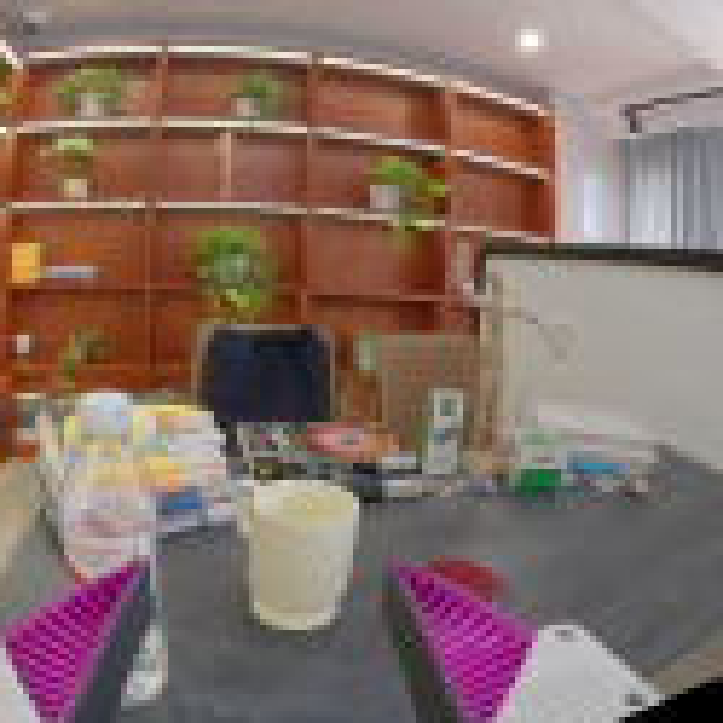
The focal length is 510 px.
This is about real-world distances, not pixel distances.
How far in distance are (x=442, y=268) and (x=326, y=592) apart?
2557 millimetres

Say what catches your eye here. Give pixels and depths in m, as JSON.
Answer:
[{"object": "grey table", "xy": [587, 563], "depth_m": 0.517}]

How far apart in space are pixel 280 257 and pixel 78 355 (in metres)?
1.209

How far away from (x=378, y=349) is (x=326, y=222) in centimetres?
152.1

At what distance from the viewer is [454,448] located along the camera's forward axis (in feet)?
2.519

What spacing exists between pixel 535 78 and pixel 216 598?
3.257m

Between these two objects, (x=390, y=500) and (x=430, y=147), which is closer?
(x=390, y=500)

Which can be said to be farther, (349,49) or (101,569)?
(349,49)

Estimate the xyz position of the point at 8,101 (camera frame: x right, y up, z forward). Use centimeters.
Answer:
(-175.5, 140.3, 189.3)

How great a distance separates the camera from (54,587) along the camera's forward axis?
1.212 feet

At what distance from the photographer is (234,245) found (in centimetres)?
234.2

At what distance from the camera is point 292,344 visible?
50.03 inches

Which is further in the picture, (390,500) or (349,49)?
(349,49)

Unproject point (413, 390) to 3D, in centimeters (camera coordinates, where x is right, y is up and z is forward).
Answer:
(14.1, -7.5, 134.6)

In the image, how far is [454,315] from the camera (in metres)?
2.895

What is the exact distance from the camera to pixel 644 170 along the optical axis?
282.3 centimetres

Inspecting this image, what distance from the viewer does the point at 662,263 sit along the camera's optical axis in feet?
3.190

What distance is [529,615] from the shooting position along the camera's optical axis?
42.2cm
